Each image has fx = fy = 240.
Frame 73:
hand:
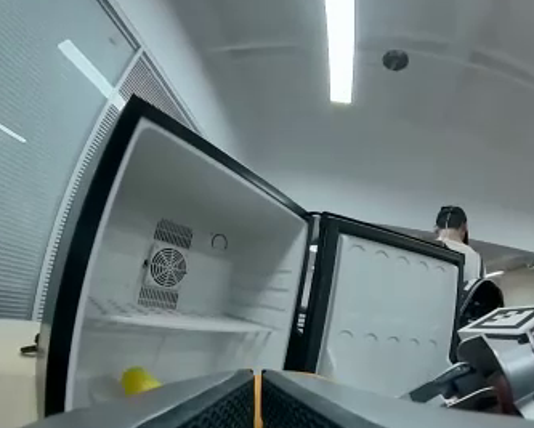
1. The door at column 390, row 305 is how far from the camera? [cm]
46 cm, roughly.
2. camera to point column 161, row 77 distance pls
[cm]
Depth: 168 cm.
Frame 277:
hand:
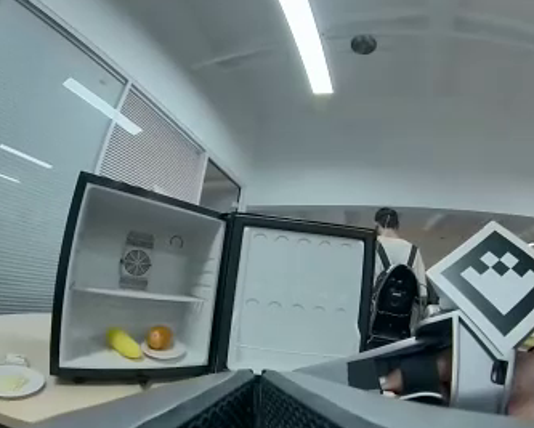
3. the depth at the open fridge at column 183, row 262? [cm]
That's 79 cm.
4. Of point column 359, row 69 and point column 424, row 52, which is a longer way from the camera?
Point column 359, row 69, it's more distant.
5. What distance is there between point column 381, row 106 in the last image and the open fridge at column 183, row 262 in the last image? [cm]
It's about 331 cm.
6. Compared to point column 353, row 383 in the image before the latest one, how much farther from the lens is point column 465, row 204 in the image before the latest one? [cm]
It's 210 cm farther away.
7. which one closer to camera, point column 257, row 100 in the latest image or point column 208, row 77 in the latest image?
That would be point column 208, row 77 in the latest image.
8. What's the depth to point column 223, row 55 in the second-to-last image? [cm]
Point column 223, row 55 in the second-to-last image sits about 244 cm away.
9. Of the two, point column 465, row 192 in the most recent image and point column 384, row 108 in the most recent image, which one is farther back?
Point column 384, row 108 in the most recent image is farther.
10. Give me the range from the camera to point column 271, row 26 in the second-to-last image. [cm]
219 cm, roughly.
